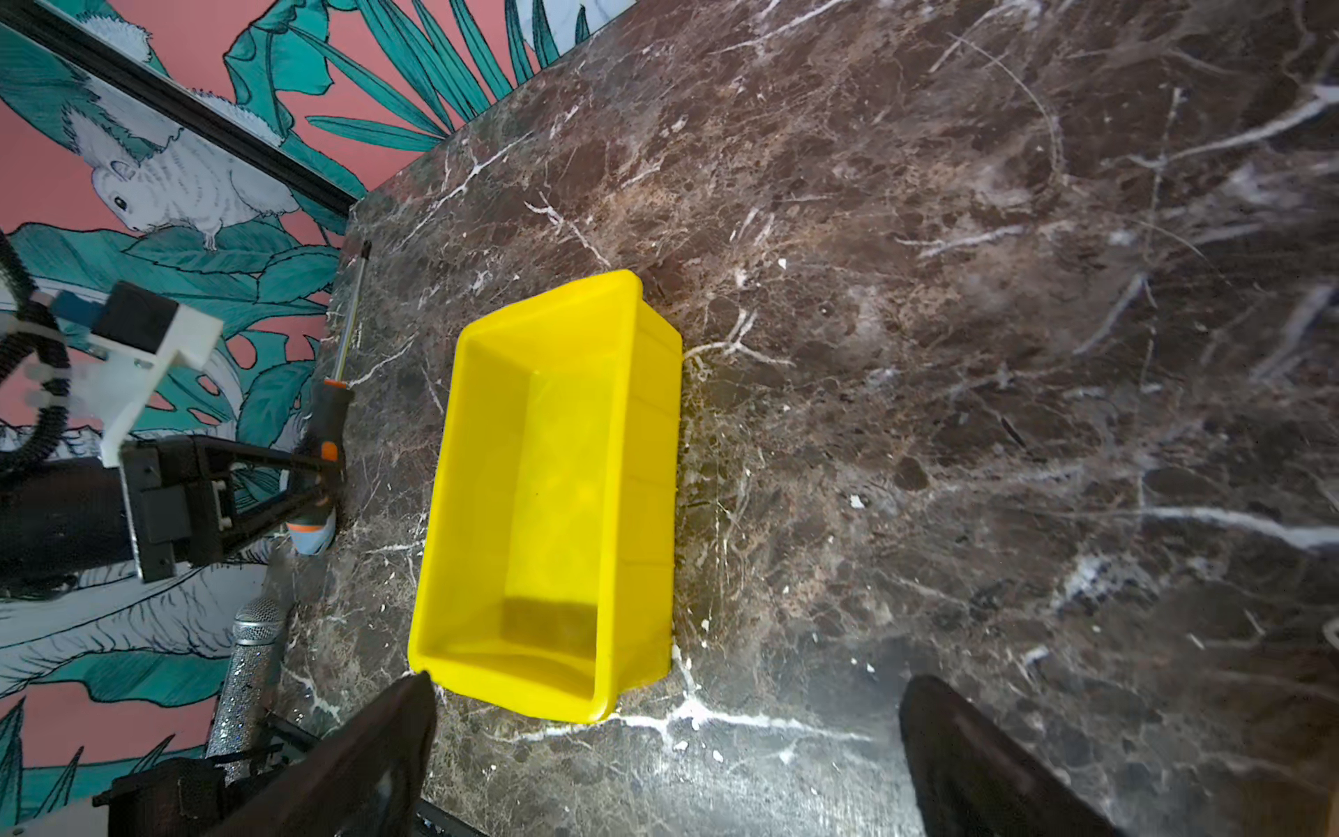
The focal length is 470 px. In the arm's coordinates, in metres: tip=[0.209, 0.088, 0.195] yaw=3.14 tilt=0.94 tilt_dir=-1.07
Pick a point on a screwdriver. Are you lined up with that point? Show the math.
Screwdriver: pixel (332, 393)
Where the gripper would land if it went straight down: (856, 635)
Offset right in the image: about -0.296 m
Offset up in the image: about 0.145 m
Image right, in the arm's axes = (cos(yaw), sin(yaw)) = (cos(3.14), sin(3.14)) = (-1.000, 0.002)
Image up, in the arm's axes = (-sin(yaw), cos(yaw)) = (-0.002, -1.000)
Move = offset right * image right + offset up * image up = -0.296 * (-1.000, 0.002) + 0.145 * (-0.002, -1.000) = (0.296, -0.146) m
New position = tip + move = (0.209, 0.088) + (0.296, -0.146) = (0.505, -0.058) m
Distance to move = sqrt(0.296^2 + (-0.146)^2) = 0.330 m
Lined up (within 0.02 m)? 0.330 >= 0.02, so no
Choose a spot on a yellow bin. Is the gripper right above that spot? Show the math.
Yellow bin: pixel (546, 582)
Where the gripper would land if it went straight down: (856, 635)
Offset right in the image: about -0.221 m
Offset up in the image: about 0.029 m
Image right, in the arm's axes = (cos(yaw), sin(yaw)) = (cos(3.14), sin(3.14)) = (-1.000, 0.002)
Image up, in the arm's axes = (-sin(yaw), cos(yaw)) = (-0.002, -1.000)
Move = offset right * image right + offset up * image up = -0.221 * (-1.000, 0.002) + 0.029 * (-0.002, -1.000) = (0.221, -0.029) m
New position = tip + move = (0.209, 0.088) + (0.221, -0.029) = (0.430, 0.059) m
Distance to move = sqrt(0.221^2 + (-0.029)^2) = 0.223 m
Lined up (within 0.02 m)? 0.223 >= 0.02, so no
